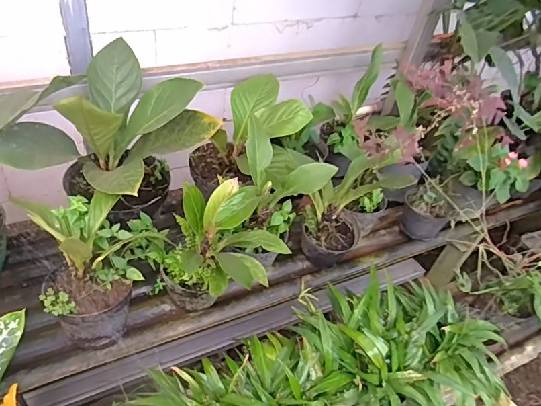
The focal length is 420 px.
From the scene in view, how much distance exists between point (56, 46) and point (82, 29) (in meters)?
0.106

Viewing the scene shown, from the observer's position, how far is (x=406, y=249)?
1352 mm

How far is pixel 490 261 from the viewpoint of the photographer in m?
1.383

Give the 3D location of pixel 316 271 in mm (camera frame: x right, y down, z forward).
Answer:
(127, 195, 1187)

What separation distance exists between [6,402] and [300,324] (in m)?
0.693

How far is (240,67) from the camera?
127.8 centimetres

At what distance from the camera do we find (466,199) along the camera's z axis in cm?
134.1

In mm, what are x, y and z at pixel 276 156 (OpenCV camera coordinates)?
(14, -121, 1155)

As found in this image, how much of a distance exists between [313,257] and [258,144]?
0.406 m

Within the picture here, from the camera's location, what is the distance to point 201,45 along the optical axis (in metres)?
1.608

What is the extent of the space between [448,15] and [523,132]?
1.582 ft

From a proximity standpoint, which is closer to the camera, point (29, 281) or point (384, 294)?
point (29, 281)

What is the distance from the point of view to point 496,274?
1421mm

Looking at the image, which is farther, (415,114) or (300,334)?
(415,114)

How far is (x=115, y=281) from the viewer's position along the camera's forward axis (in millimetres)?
876

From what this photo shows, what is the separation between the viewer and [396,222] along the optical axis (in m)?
1.442

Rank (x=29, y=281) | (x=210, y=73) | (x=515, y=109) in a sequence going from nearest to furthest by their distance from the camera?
(x=29, y=281) < (x=210, y=73) < (x=515, y=109)

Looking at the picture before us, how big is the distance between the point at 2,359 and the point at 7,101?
1.998 ft

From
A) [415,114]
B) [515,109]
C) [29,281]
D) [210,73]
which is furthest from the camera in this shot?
[515,109]

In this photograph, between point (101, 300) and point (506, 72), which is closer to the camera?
point (101, 300)

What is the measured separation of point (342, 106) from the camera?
1.496 metres

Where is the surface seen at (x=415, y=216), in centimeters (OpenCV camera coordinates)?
(43.9, 4.6, 134.2)

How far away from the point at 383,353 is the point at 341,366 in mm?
114
